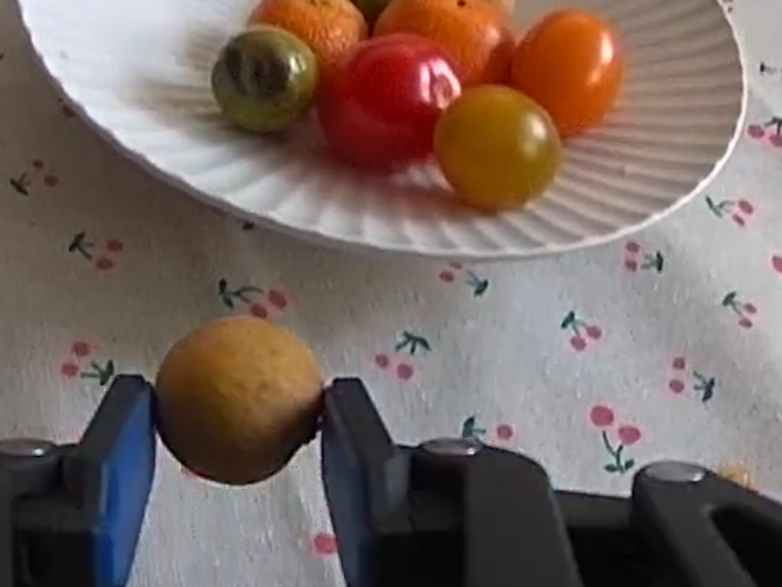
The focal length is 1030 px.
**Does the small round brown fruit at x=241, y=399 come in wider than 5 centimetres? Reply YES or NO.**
NO

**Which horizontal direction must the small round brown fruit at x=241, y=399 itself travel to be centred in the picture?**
right

